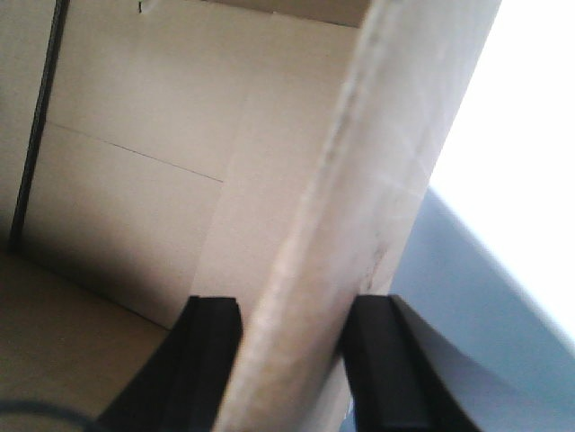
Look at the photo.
Query: Is it more than 6.1 centimetres from the camera to the spot at (403, 184)? True or false?
Result: true
Query: quick q: the spot at (367, 319) under 22 centimetres from the cam? True or false?
Result: true
Query: From the camera's point of view, is the spot at (351, 388) or the spot at (9, 60) farther away?
Result: The more distant is the spot at (9, 60).
Query: Tell me the distance between the spot at (105, 63) and the spot at (9, 60).
Result: I get 9.5 centimetres.
Query: ok so the spot at (25, 70) and the spot at (328, 358), which one is further away from the camera in this shot
Result: The spot at (25, 70), it's more distant.
Query: Work out how far the spot at (328, 358) is from the spot at (25, 70).
Result: ~40.7 centimetres
Query: Compute the depth of the spot at (105, 63) in camera coordinates.
Result: Its depth is about 37.6 centimetres.
